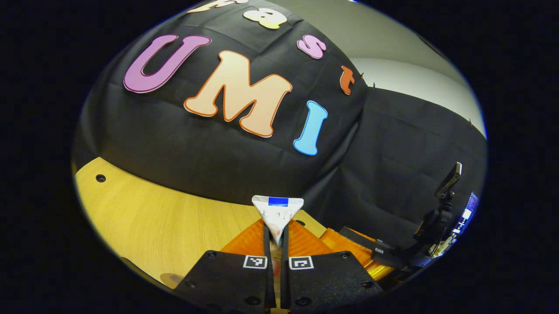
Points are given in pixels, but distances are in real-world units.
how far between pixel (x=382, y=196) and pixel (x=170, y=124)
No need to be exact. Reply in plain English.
Best guess: 96 centimeters.
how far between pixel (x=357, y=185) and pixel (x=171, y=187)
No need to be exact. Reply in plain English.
Best guess: 90 centimeters.
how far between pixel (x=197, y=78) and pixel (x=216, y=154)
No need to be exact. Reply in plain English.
Best guess: 30 centimeters.
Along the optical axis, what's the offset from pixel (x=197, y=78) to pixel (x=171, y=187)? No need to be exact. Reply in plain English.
About 9 centimeters further away.
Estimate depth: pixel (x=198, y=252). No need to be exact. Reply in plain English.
Depth: 21 centimeters.
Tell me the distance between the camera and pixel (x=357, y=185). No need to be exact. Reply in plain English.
Approximately 70 centimeters.
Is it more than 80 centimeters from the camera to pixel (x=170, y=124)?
No
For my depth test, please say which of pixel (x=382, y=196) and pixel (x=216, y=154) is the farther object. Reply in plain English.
I think pixel (x=382, y=196).
